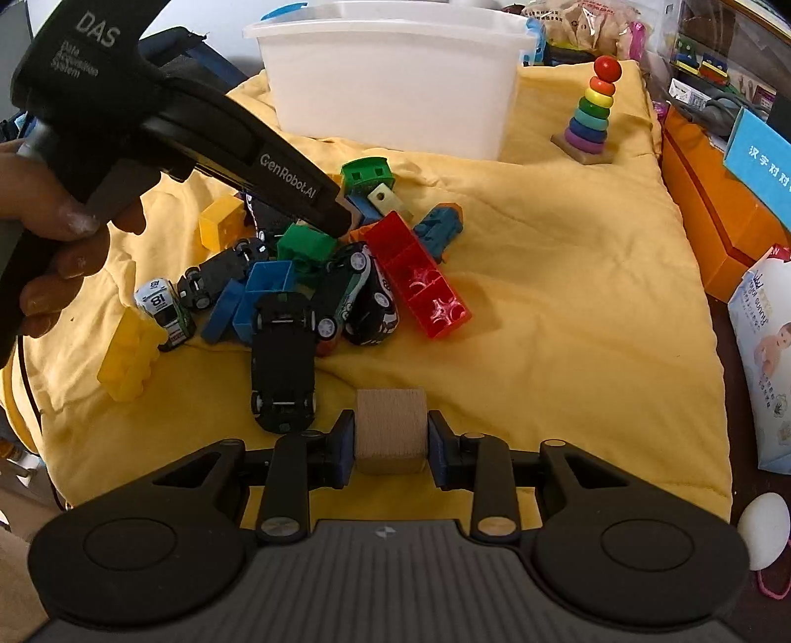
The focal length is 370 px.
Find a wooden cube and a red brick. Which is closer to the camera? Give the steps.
Wooden cube: pixel (390, 431), depth ≈ 12.3 cm
Red brick: pixel (419, 282), depth ≈ 18.7 cm
Depths: 12.3 < 18.7
Answer: wooden cube
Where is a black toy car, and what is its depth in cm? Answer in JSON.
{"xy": [282, 366], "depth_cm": 15.8}
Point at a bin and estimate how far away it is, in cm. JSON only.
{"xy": [390, 89], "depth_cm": 26.6}
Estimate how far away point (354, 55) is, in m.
0.244
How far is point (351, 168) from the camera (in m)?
0.246
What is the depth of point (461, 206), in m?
0.263
